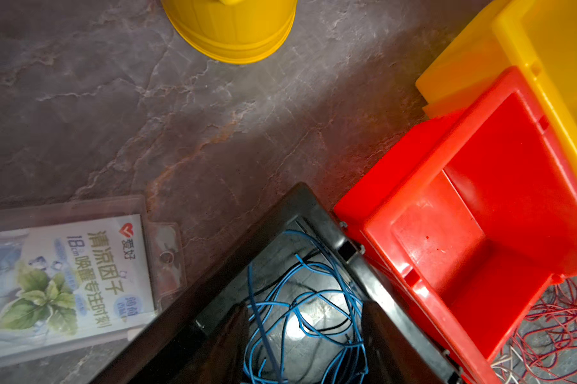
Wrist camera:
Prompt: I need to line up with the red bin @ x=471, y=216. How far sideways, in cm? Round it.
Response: 16 cm to the right

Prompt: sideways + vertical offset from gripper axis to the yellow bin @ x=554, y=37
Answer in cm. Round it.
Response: 20 cm to the right, 11 cm up

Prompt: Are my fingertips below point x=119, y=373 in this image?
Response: no

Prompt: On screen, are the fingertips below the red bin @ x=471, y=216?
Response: yes

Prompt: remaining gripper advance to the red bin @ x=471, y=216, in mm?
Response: approximately 109 mm

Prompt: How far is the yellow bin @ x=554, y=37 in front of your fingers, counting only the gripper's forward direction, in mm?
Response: approximately 147 mm

